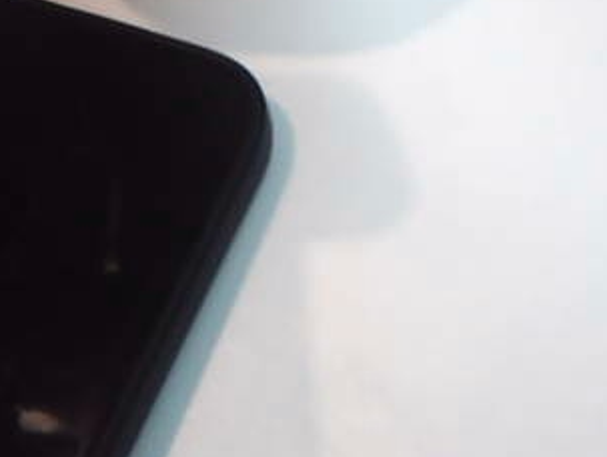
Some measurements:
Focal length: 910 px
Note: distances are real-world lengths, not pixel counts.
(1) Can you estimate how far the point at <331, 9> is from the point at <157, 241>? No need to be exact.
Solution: They're about 0.05 m apart.
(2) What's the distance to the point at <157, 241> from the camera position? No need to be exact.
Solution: 0.13 m from the camera.
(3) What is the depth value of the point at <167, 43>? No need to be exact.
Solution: Roughly 0.14 m.
